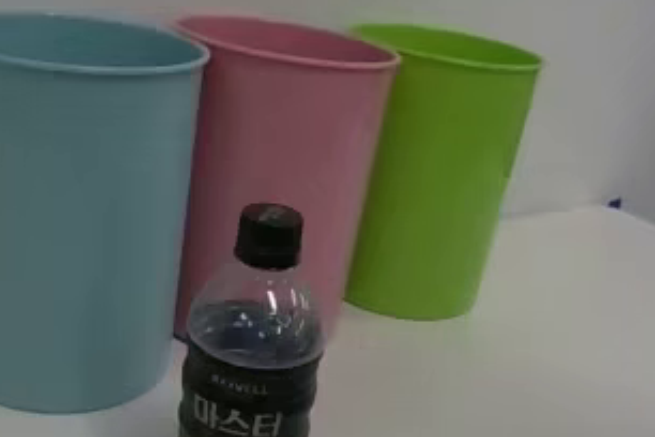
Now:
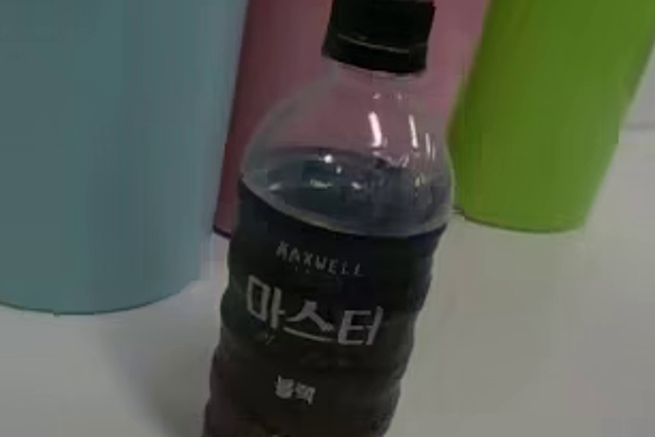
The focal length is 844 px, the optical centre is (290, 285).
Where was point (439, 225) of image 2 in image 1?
[316, 356]
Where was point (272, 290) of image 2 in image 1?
[210, 403]
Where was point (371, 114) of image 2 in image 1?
[268, 291]
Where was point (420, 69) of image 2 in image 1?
[296, 263]
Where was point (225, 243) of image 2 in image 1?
[182, 350]
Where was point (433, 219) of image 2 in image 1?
[309, 354]
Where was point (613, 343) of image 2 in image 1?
[479, 411]
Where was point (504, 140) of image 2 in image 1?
[397, 251]
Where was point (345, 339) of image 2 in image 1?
[258, 433]
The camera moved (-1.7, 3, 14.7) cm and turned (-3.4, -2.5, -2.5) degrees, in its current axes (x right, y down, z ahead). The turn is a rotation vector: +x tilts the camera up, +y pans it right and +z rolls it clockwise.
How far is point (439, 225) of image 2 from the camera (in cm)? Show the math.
Match in image 1: (316, 356)
Lens distortion: small
With the camera's turn undone = (316, 356) rotated by (3.4, 2.5, 2.5) degrees = (351, 308)
Shift in x = 351 - 439 = -88 px
Pixels from centre = 351 - 290 = 61 px
Depth = (focal length × move right - pixels from centre × move ahead) / shift = (844 × (-1.7) - 61 × 14.7) / (-88) = (-1434.8 - 896.7) / (-88) = -2331.5 / (-88) = 26.5 cm
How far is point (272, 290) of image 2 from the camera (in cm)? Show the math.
Match in image 1: (210, 403)
Lens distortion: small
With the camera's turn undone = (210, 403) rotated by (3.4, 2.5, 2.5) degrees = (243, 349)
Shift in y = 349 - 290 = 59 px
Pixels from centre = 349 - 285 = 64 px
Depth = (focal length × move down - pixels from centre × move ahead) / shift = (844 × 3 - 64 × 14.7) / 59 = (2532 - 940.8) / 59 = 1591.2 / 59 = 27.0 cm
